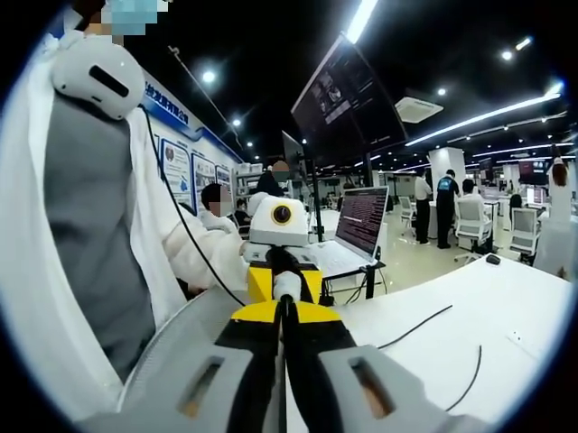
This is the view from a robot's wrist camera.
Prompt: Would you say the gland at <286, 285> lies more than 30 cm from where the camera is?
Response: No.

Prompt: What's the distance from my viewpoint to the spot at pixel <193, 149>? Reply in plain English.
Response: 243 cm, roughly.

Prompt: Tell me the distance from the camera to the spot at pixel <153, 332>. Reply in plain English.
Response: Maybe 16 cm.

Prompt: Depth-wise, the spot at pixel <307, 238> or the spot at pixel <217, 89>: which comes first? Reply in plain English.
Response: The spot at pixel <307, 238> is closer to the camera.

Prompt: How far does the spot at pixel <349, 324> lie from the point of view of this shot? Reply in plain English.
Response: 48 cm or so.

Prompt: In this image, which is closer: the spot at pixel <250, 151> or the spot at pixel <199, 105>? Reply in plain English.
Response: The spot at pixel <199, 105>.

